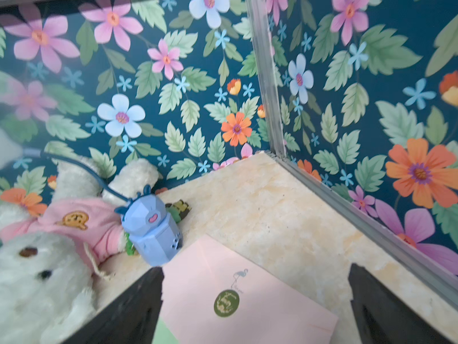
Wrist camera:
[request] Do you know how wide the sticker at pixel (226, 304) is? Give it in inches.
[reply] 1.1 inches
[request] What distance is the sticker at pixel (226, 304) from the camera at? Give it in inches.
[reply] 9.0 inches
